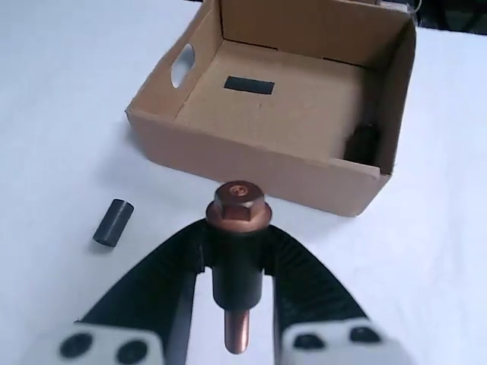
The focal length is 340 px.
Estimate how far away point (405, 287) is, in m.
0.242
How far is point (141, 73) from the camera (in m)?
0.374
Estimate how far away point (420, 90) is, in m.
0.349
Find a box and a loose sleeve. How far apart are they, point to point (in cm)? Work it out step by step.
Box: at (251, 163), depth ≈ 25.2 cm
Loose sleeve: at (111, 222), depth ≈ 25.9 cm
Gap in the image plane ≈ 11.4 cm
Depth gap = 25.9 − 25.2 = 0.7 cm
Distance = √(gap in the image plane² + depth gap²) = √(11.4² + 0.7²) = 11.4 cm
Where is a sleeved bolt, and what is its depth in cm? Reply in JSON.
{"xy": [240, 206], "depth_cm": 11.4}
